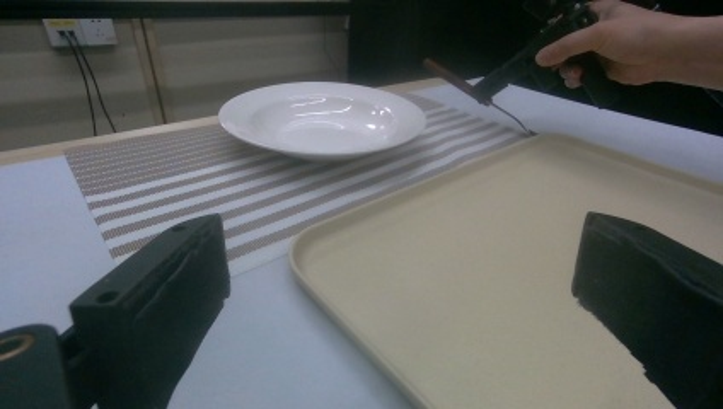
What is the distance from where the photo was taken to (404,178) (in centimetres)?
34.8

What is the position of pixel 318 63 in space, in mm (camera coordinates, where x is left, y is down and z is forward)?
(206, -666, 1743)

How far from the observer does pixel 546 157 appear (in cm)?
39.9

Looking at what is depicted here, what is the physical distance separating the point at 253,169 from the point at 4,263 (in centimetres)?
18.1

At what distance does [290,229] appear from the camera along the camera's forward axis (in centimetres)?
27.2

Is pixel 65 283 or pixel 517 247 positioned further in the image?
pixel 517 247

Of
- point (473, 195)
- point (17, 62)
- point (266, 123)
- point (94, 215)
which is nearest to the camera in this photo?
point (94, 215)

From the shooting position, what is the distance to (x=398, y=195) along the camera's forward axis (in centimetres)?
29.8

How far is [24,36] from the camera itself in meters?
1.042

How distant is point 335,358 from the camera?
18.5 centimetres

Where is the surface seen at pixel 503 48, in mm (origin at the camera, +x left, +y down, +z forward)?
(-397, -438, 1030)

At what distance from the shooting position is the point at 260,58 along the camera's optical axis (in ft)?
5.085

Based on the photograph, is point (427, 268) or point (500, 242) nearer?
point (427, 268)

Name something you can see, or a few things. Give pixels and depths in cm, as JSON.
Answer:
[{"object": "white plate", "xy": [321, 116], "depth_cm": 44.6}, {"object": "beige tray", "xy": [512, 247], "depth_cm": 26.4}]

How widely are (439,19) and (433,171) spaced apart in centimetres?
101.5

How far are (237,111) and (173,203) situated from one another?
0.142 metres

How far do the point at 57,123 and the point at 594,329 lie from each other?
1.490 metres

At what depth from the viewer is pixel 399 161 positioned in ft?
1.239
